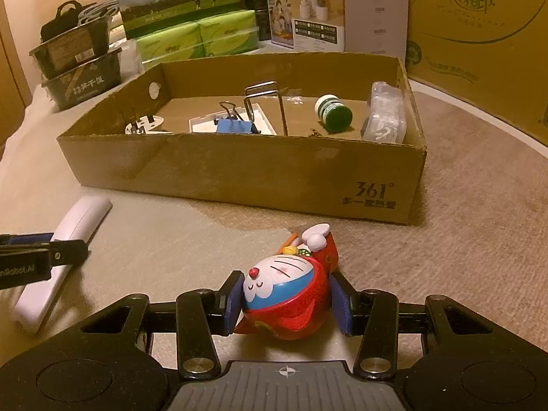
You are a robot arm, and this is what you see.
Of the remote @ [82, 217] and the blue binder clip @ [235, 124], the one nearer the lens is the remote.
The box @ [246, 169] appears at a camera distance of 21 centimeters.
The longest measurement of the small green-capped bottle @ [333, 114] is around 5 centimeters.
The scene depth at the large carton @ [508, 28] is 25 centimeters.
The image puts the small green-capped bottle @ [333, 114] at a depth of 29 centimeters.
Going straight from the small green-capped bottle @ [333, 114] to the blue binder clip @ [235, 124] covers 10 centimeters.
